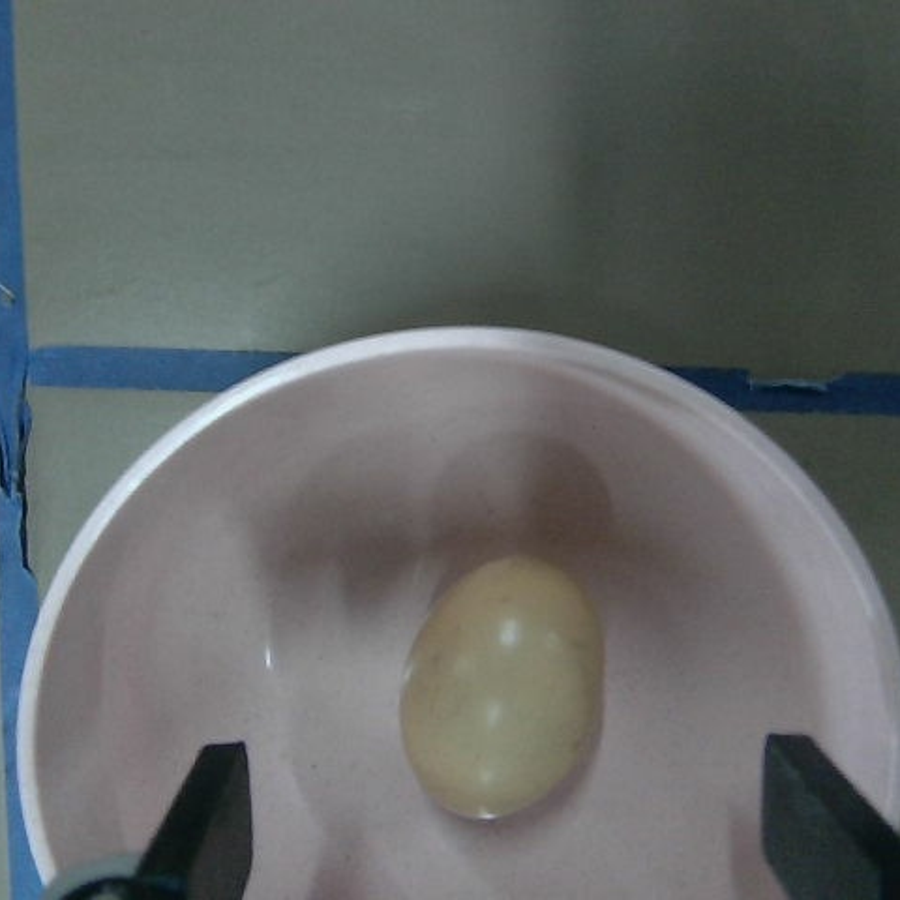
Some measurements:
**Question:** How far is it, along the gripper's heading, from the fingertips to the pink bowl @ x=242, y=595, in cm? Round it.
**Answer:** About 4 centimeters

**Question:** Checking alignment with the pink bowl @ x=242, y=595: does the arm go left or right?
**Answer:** Left

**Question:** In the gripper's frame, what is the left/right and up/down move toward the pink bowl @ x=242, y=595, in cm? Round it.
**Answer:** 6 centimeters to the left, 2 centimeters up

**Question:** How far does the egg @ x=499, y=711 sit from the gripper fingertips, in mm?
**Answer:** About 17 millimeters

